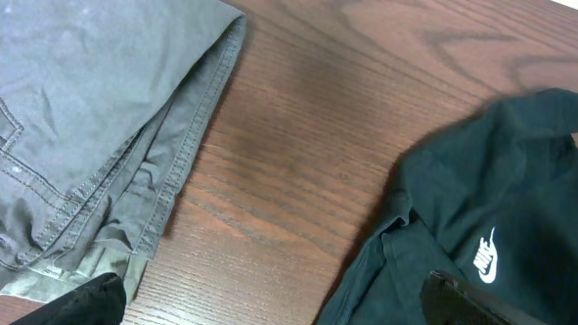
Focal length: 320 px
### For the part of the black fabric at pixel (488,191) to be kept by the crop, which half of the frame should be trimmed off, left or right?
Left

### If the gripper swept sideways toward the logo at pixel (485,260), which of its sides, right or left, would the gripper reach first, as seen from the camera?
Left

